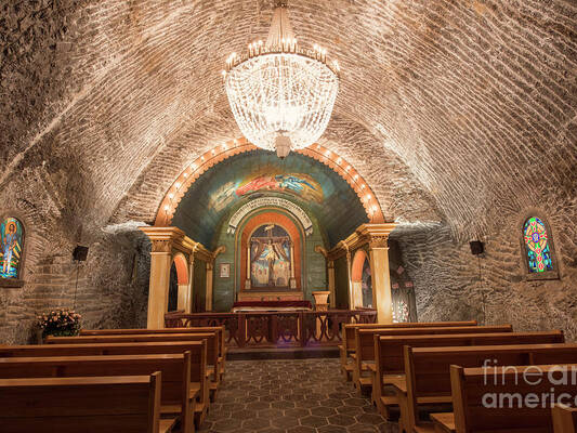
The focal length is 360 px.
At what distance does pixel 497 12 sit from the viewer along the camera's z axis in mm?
4990

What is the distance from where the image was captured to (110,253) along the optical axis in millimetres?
10009

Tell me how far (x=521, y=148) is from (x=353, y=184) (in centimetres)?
453

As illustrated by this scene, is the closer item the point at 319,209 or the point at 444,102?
the point at 444,102

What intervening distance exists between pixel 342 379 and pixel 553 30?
5879 mm

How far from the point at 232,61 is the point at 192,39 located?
2407 mm

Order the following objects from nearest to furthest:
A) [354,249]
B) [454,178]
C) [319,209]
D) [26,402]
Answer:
[26,402], [454,178], [354,249], [319,209]

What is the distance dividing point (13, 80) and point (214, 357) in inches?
183

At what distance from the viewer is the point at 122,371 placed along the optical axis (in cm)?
309

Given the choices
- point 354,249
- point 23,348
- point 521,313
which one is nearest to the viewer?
point 23,348

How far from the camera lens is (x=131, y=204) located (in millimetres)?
9497

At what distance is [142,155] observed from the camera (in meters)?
9.11

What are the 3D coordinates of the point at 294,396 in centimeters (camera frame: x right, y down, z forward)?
(10, 259, 517)

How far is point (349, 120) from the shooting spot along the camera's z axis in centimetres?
1013

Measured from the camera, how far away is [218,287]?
52.1ft

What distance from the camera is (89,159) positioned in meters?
7.47

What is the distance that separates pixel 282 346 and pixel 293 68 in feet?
20.2

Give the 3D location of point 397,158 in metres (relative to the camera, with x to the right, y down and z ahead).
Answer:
(3.03, -1.61, 9.95)

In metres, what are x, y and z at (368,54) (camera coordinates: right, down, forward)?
(1.67, -3.38, 7.49)

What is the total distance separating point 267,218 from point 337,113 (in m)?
7.79

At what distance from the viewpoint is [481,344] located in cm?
421

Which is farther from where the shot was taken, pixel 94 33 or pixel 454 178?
pixel 454 178

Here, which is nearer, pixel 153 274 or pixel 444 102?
pixel 444 102
